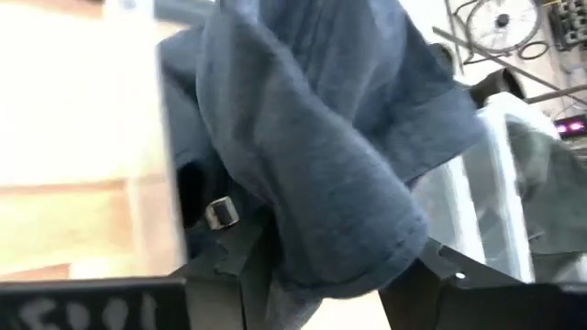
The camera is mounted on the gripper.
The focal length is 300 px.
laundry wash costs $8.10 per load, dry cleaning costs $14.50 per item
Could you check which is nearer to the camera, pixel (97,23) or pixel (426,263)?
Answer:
pixel (426,263)
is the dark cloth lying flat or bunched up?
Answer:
the dark cloth is bunched up.
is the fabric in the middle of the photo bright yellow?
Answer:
no, it's dark blue-grey
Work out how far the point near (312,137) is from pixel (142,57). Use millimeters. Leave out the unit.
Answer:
231
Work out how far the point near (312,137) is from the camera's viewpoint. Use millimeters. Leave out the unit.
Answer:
75
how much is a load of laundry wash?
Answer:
a load of laundry wash costs $8.10.
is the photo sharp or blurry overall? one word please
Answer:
blurry
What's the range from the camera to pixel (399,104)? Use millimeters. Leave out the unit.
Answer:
101
